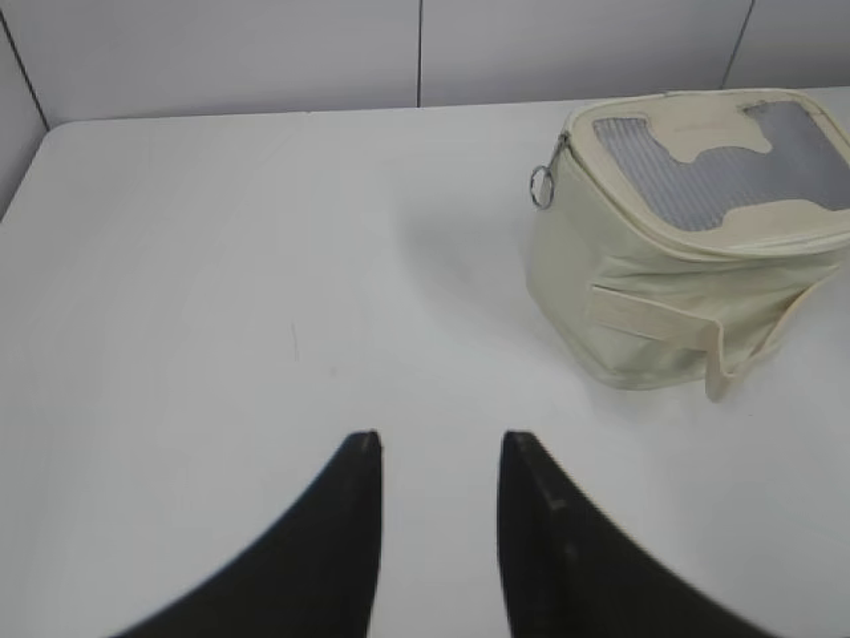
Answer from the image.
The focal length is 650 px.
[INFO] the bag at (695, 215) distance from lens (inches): 14.1
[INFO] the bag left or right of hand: right
